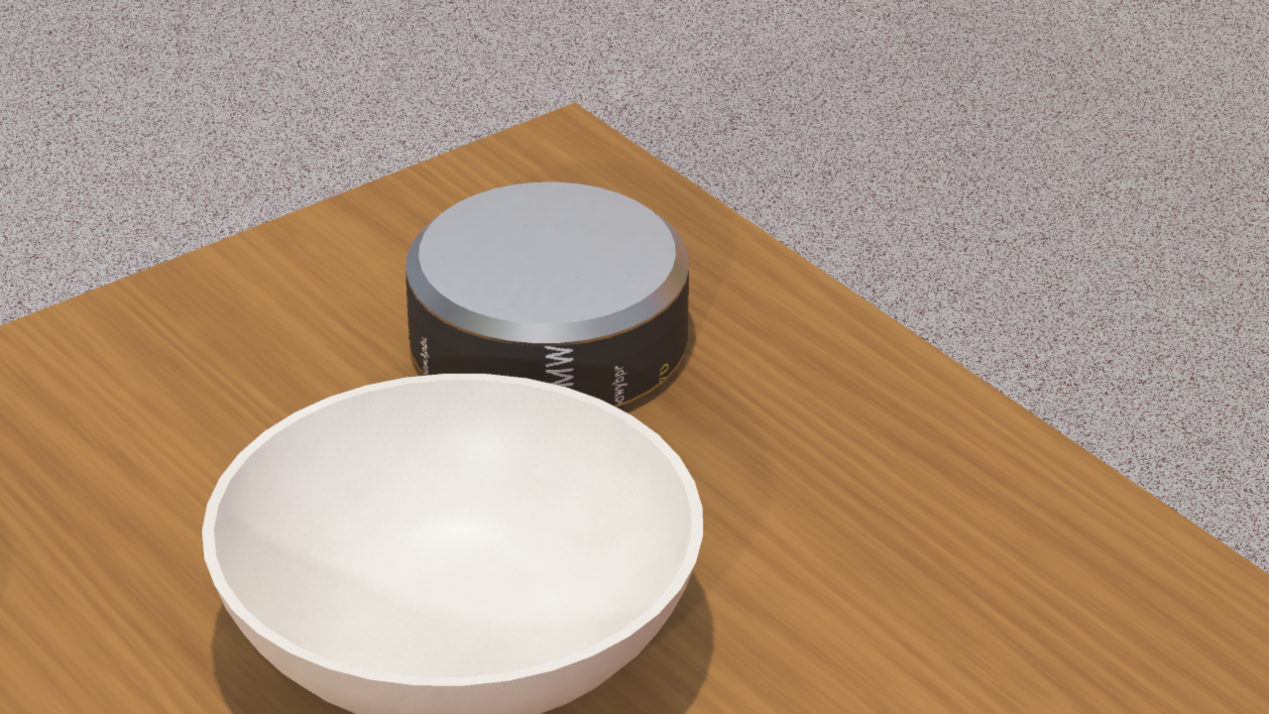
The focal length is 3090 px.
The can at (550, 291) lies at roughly 90.8 cm from the camera.
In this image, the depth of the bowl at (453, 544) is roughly 85.9 cm.
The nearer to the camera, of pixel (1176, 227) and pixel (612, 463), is pixel (612, 463).
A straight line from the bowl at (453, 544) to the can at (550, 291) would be 9.0 cm long.
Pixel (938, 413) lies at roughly 91.8 cm from the camera.
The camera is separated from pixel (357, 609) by 83.7 cm.
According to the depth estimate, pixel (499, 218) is 93.9 cm from the camera.
